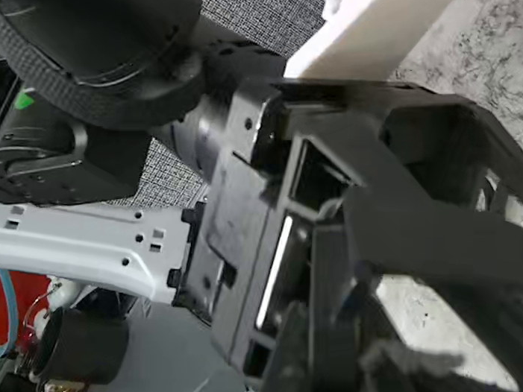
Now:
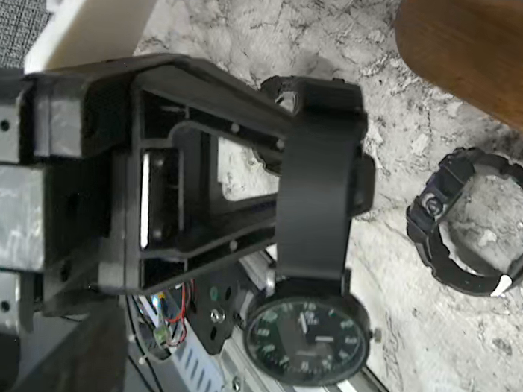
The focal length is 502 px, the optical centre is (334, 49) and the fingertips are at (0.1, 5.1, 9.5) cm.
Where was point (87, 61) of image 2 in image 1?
[348, 78]
